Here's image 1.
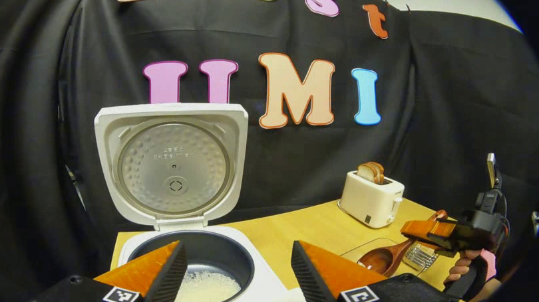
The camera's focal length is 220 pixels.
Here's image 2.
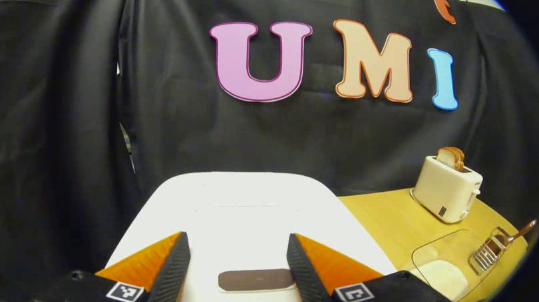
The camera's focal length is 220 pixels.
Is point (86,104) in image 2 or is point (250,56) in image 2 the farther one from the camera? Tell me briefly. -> Looks like point (250,56) in image 2.
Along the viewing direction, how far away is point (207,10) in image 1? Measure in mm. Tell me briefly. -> Its depth is about 538 millimeters.
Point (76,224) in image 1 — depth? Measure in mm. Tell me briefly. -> Maybe 405 millimeters.
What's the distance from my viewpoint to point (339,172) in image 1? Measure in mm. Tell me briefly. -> It's 858 millimeters away.
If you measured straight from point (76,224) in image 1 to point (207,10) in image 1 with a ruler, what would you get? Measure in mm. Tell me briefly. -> Looks like 896 millimeters.
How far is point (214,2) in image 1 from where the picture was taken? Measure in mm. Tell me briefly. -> Approximately 538 millimeters.
